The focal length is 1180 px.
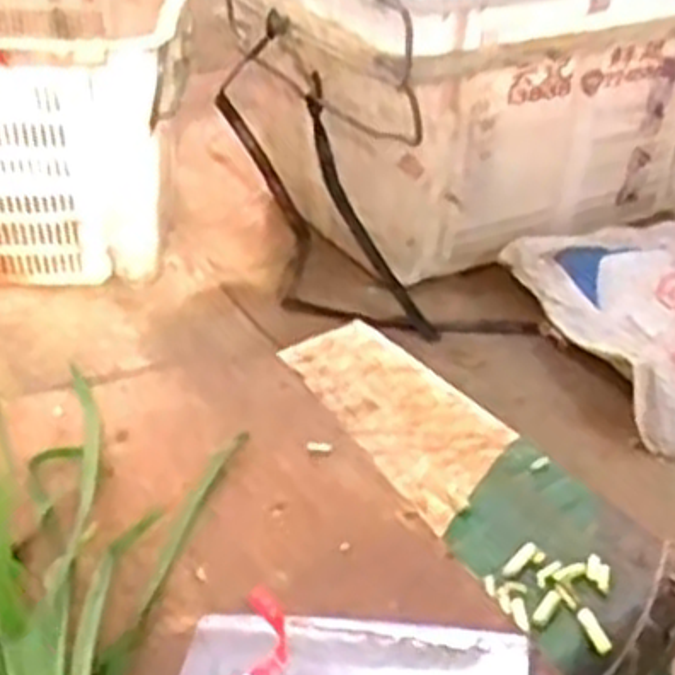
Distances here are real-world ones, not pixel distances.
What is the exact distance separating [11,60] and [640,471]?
2.793 ft

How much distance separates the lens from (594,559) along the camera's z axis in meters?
0.663

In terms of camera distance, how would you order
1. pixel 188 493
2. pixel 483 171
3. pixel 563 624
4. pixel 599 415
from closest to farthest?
pixel 563 624 < pixel 188 493 < pixel 599 415 < pixel 483 171

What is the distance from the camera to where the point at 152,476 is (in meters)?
0.714

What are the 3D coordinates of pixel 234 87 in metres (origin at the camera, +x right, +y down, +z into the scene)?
(-0.148, -0.361, 1.753)

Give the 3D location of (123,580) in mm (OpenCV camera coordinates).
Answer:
(-114, 130, 633)

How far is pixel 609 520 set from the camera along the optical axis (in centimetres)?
68.5

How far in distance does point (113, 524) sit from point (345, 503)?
0.436 feet

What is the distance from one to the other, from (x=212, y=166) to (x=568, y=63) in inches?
26.16

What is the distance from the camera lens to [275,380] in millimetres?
797

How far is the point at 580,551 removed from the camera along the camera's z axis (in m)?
0.672

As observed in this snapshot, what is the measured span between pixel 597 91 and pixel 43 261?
0.763 meters

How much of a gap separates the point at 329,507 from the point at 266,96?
1.096m

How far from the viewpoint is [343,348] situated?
2.751 feet

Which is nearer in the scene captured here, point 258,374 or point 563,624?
point 563,624

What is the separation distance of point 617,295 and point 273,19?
0.575 metres

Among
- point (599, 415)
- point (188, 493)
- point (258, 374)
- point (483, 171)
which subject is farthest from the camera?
point (483, 171)

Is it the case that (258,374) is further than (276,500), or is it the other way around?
(258,374)

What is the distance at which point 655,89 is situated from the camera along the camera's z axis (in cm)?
162.2

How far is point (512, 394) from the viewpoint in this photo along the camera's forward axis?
1424 mm

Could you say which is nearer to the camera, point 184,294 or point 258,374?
point 258,374

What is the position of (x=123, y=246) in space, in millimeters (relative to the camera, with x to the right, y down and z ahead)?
(-275, -117, 1563)

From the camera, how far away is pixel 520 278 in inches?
62.16
